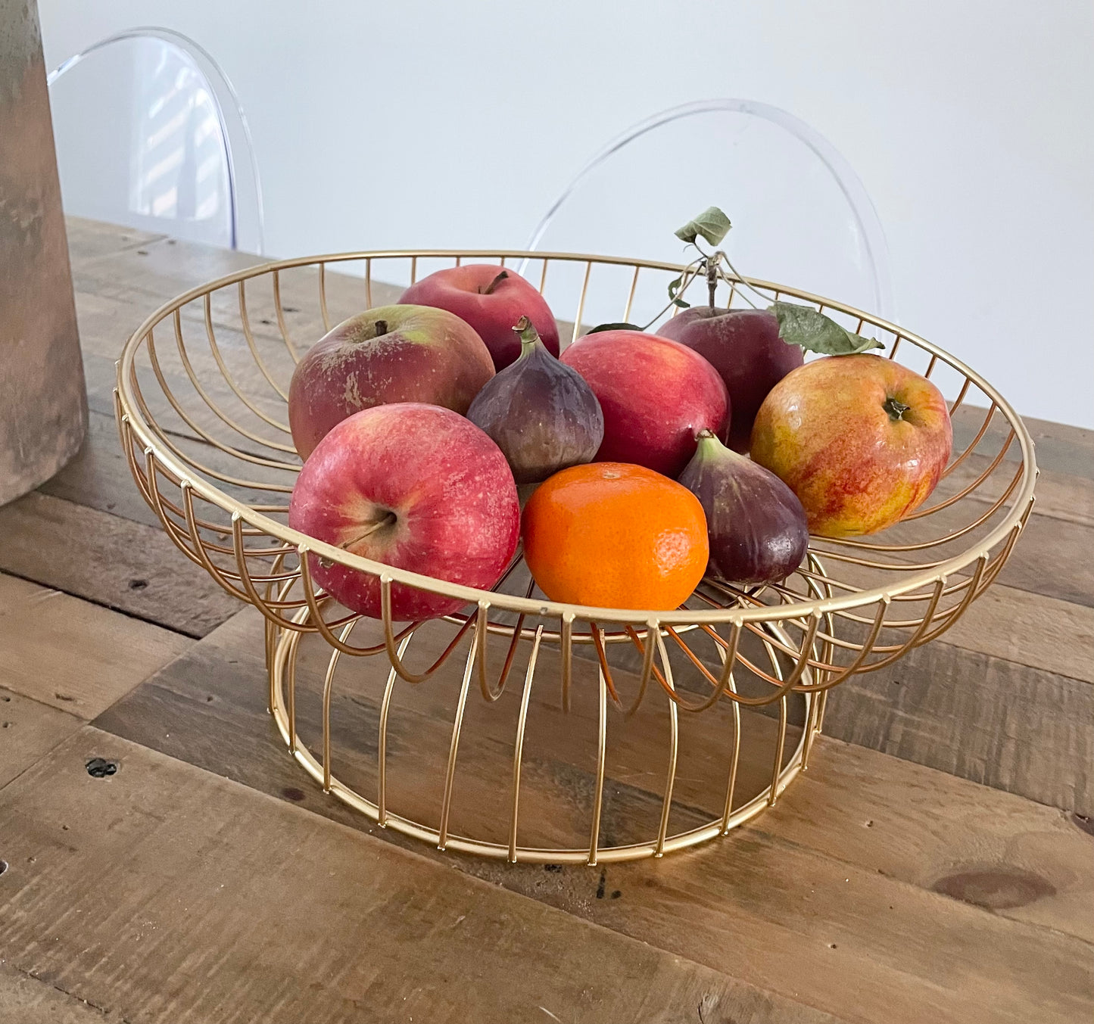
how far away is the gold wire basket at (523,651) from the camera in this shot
Along the camera's viewing axis, the gold wire basket at (523,651) is 66.0 cm out.
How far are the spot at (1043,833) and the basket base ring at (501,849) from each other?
As the crow flies, the spot at (1043,833) to the basket base ring at (501,849) is 19.5 cm.
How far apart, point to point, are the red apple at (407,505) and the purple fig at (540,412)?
Taking depth into account, the red apple at (407,505) and the purple fig at (540,412) are 6.0 cm apart.
